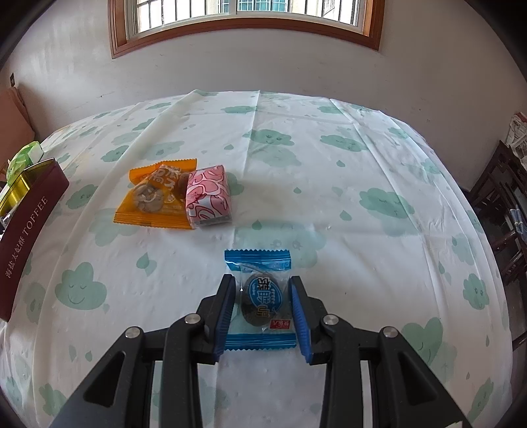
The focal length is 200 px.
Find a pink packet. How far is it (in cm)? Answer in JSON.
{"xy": [208, 198], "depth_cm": 14.3}
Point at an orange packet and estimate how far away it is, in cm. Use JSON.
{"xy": [155, 198], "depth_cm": 14.5}
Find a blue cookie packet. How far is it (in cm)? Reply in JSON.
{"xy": [260, 296], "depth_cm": 10.4}
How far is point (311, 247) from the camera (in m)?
0.15
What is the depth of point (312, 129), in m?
0.27
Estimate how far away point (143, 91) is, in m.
0.88
